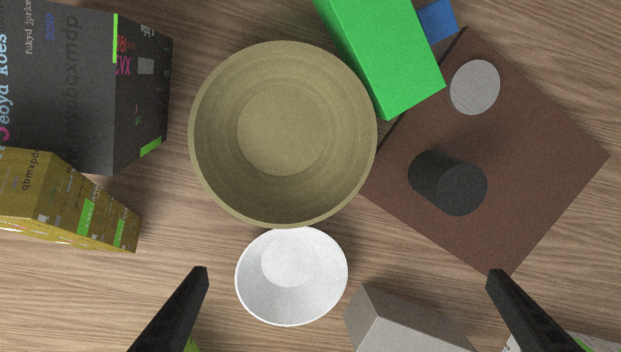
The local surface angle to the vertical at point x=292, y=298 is 38°.
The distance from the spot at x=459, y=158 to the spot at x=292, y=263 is 18.1 centimetres.
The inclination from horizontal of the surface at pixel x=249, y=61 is 65°.
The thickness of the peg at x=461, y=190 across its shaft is 4.4 centimetres.
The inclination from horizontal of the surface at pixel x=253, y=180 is 46°.
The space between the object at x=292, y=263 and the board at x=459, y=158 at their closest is 4.9 centimetres.
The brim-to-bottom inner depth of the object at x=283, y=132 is 4.3 centimetres.
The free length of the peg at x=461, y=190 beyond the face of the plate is 5.5 centimetres.
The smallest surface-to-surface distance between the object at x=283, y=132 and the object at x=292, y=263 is 1.1 centimetres.
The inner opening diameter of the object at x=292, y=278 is 9.8 centimetres.
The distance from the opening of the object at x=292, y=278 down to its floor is 2.9 centimetres.
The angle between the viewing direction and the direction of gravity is 17°.
